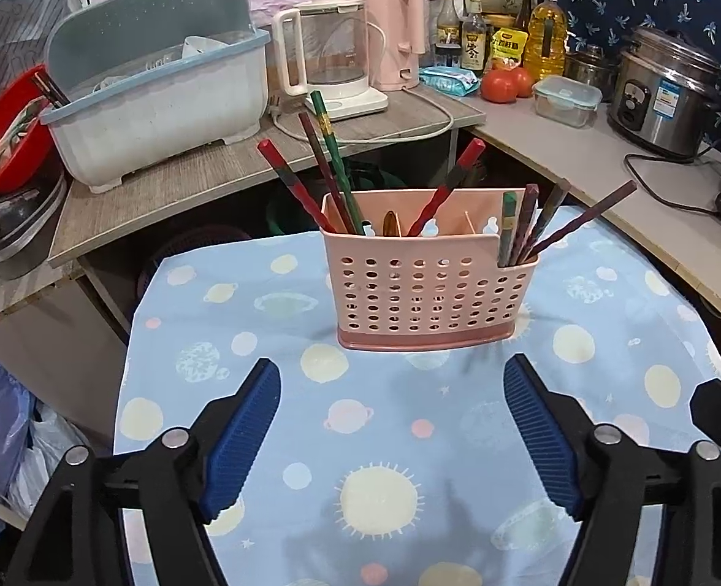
[request] What's the depth to the blue space cloth at [389, 475]? Reply in plain English.
[reply] 11.3 in.
[request] How far does the camera sit from the chopsticks at [326, 168]? Reply in plain English.
[reply] 11.8 in.
[request] Can you tell me whether the point at [293, 426] or the point at [491, 174] is closer to the camera? Reply in plain English.
[reply] The point at [293, 426], it seems.
[request] Check: the point at [249, 415] nearer than 2 in to camera?
[reply] no
[request] Is the distance from the camera to the point at [622, 15] smaller than the distance from the camera to the point at [151, 431]?
[reply] no
